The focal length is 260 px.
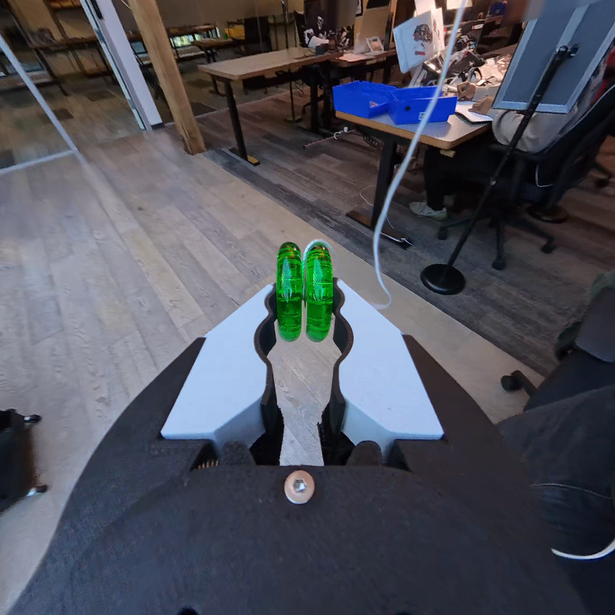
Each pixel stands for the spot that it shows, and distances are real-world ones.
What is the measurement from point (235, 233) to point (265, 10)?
13.361 ft

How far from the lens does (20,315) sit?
1.55 m

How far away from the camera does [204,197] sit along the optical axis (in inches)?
91.80

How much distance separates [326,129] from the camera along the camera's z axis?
3.23 meters

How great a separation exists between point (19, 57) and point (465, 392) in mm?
8361

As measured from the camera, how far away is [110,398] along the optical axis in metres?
1.20

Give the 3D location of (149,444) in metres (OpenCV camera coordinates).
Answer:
(-0.038, 0.033, 0.062)

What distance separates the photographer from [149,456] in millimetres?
59

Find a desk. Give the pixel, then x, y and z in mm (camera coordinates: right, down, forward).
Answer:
(429, 133), at (573, -819, 1213)

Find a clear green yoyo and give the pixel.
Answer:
(309, 292)

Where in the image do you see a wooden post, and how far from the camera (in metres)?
(166, 73), 2.411 metres

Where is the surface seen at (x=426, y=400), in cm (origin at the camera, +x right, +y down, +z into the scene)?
(3.3, 2.5, 7.1)

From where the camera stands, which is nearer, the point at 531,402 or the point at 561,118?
the point at 531,402

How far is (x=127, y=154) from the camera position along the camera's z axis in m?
3.08

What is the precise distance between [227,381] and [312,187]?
2.53m

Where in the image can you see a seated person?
(519, 126)

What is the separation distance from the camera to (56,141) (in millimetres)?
3534

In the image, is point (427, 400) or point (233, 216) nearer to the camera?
point (427, 400)

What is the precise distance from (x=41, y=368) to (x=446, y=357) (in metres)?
2.03

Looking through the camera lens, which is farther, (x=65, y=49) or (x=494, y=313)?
(x=65, y=49)

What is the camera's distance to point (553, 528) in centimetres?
28.0
